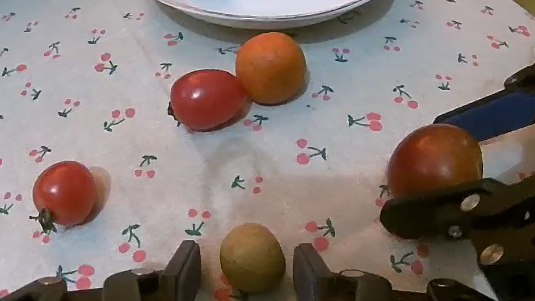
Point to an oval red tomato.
(207,98)

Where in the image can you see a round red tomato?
(64,192)

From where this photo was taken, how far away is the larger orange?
Maybe 19.5 centimetres.

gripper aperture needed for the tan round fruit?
I'd say 2.3 centimetres.

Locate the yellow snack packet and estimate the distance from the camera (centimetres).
This image doesn't seem to have a yellow snack packet in it.

